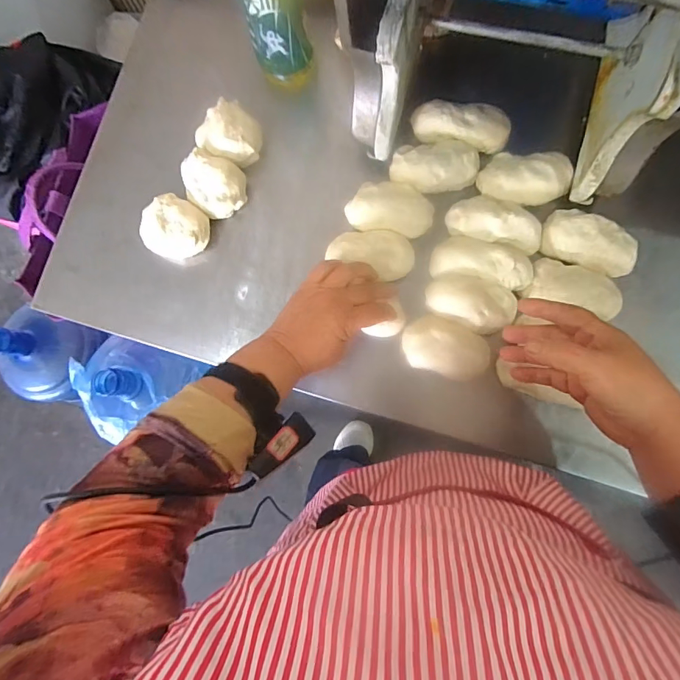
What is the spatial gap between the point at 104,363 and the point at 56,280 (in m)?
0.444

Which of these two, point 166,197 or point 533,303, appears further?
point 166,197

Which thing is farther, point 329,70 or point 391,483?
point 329,70

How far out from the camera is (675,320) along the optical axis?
1.594 ft

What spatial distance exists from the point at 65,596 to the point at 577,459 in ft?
1.542

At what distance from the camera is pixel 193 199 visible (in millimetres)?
508

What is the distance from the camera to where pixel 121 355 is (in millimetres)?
939

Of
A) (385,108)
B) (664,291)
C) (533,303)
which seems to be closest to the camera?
(533,303)

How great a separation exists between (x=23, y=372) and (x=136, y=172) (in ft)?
2.225

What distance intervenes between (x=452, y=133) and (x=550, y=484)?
14.59 inches

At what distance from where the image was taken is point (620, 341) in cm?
33.2

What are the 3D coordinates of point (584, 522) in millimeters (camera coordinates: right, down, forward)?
(184, 137, 336)

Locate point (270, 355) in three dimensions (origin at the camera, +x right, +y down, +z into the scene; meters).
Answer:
(-0.063, 0.014, 0.406)

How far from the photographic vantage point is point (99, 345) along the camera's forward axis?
1030mm

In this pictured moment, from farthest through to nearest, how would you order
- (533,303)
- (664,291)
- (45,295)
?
(45,295) → (664,291) → (533,303)

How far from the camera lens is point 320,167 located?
530mm

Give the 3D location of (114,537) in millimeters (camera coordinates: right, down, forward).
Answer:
(-135, 119, 268)

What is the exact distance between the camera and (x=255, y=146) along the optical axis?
20.49 inches

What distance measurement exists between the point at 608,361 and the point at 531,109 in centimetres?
40.9

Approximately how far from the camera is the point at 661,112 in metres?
0.334

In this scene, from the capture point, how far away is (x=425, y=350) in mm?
461

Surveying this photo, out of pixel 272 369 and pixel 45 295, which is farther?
pixel 45 295

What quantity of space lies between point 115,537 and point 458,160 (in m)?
0.461
